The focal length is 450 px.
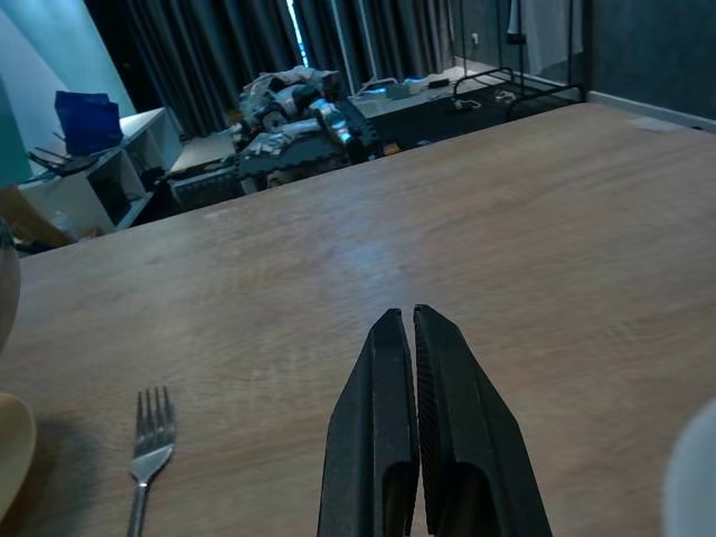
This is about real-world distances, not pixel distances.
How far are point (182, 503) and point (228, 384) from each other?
0.068m

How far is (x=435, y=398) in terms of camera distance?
7.5 centimetres

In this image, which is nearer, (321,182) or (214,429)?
(214,429)

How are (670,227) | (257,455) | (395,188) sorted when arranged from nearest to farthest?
(257,455) → (670,227) → (395,188)

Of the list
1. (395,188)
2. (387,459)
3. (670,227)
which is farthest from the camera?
(395,188)

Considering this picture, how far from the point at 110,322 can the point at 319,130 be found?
163.1 cm

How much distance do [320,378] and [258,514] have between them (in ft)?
0.237

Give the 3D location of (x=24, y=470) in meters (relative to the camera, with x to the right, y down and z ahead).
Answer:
(-0.172, 0.105, 0.235)

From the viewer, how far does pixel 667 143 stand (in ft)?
1.238

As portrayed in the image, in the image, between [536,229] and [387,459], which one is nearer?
[387,459]

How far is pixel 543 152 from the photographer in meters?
0.420

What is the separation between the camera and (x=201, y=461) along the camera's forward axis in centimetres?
21.9

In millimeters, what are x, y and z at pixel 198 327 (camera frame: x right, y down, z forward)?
(-110, 42, 313)

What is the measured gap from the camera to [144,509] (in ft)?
0.669

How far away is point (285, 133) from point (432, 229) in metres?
1.621

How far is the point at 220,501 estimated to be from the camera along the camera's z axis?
19.8 cm

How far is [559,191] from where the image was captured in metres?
0.351

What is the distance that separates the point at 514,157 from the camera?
425 millimetres

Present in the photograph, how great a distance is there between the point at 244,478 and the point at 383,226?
0.219 m

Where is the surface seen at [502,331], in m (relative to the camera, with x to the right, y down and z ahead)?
(0.077, 0.035, 0.241)

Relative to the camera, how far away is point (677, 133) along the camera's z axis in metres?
0.389

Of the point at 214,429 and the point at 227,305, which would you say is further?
the point at 227,305

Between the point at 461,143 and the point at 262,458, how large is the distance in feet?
1.281
